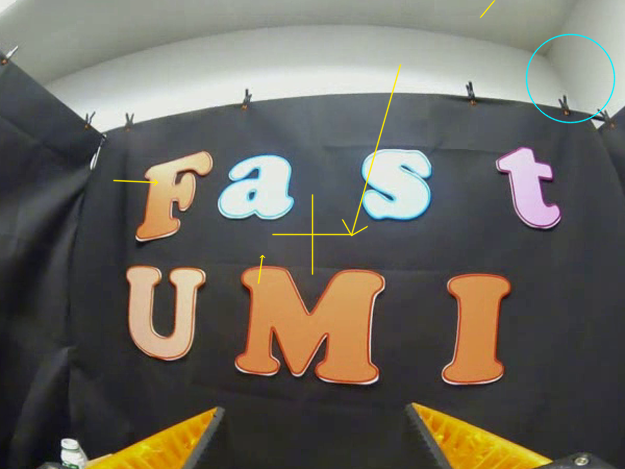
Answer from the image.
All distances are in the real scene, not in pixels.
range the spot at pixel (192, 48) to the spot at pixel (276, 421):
2428 millimetres
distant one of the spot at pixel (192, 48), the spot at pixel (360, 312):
the spot at pixel (192, 48)
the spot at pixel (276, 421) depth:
657 millimetres
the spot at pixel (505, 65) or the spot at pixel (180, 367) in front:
the spot at pixel (180, 367)
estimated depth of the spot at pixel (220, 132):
1075 millimetres
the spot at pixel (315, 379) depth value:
684 millimetres
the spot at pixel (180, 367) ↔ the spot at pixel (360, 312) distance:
487 millimetres
